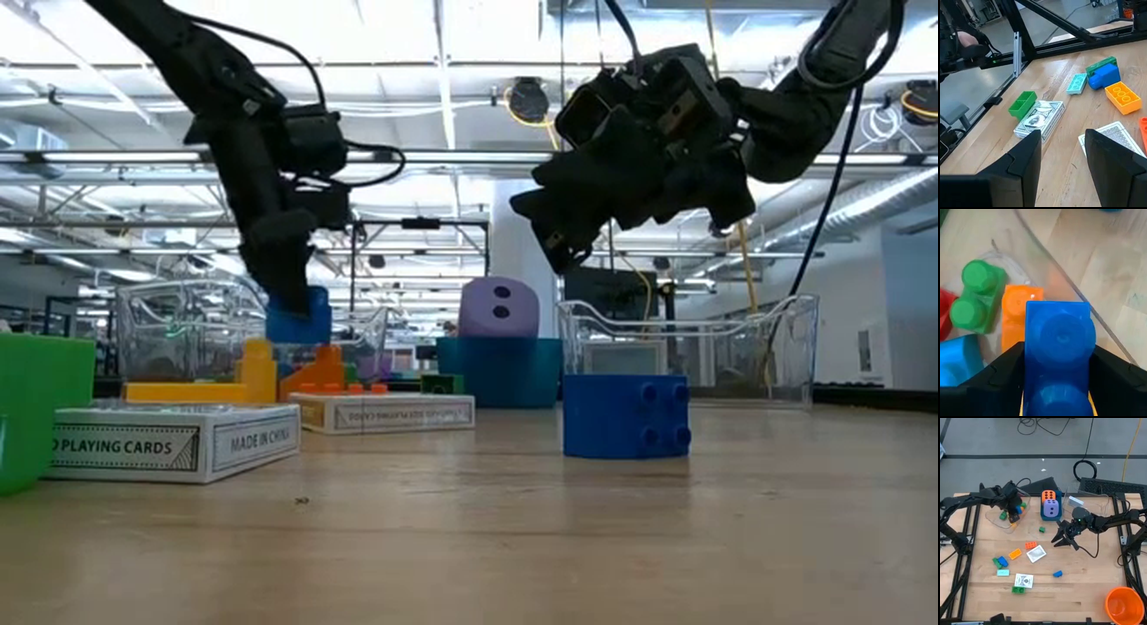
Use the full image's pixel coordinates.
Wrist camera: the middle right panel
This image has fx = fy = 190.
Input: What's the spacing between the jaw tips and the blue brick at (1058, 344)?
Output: Around 36 mm
